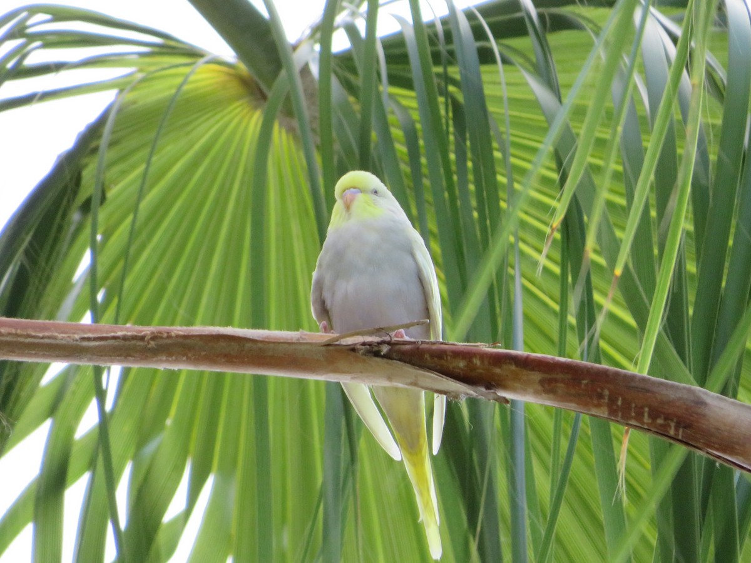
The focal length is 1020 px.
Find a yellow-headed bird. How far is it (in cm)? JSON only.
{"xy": [383, 296], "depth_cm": 44.1}
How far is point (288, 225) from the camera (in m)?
0.510
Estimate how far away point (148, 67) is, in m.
0.512
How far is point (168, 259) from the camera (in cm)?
50.4
